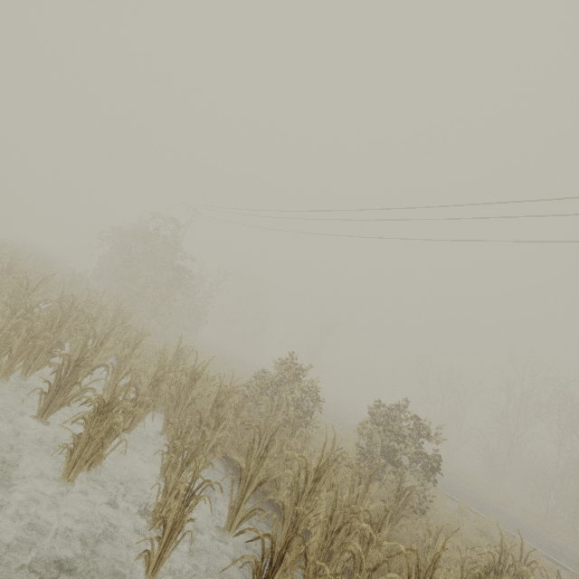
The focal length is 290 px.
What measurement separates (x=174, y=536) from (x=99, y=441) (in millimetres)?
1756

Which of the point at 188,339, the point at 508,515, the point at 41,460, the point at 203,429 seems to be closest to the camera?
the point at 41,460

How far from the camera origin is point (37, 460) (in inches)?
168

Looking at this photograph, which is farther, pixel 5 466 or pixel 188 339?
pixel 188 339

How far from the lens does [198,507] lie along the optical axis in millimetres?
4871

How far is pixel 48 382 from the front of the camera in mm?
5004

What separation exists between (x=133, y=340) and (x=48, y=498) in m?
3.39

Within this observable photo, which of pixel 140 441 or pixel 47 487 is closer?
pixel 47 487

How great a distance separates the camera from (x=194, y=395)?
6770mm

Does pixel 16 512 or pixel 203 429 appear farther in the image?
pixel 203 429

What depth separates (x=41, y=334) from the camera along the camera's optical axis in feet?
20.7

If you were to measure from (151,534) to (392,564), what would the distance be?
13.8ft

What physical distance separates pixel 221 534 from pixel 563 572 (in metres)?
14.1

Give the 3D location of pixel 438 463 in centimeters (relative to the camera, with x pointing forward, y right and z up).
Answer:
(841, 433, -506)

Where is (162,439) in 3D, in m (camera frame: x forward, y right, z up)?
(6.59, -2.89, -3.41)

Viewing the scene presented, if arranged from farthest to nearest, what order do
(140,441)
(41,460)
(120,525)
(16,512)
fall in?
(140,441)
(41,460)
(120,525)
(16,512)

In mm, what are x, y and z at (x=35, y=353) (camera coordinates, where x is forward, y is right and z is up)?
(6305, -5526, -1389)

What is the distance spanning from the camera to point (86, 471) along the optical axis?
4.38 m

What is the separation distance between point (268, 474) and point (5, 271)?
11.2m

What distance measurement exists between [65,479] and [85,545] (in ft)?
3.30

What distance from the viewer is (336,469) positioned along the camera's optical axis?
5703 millimetres
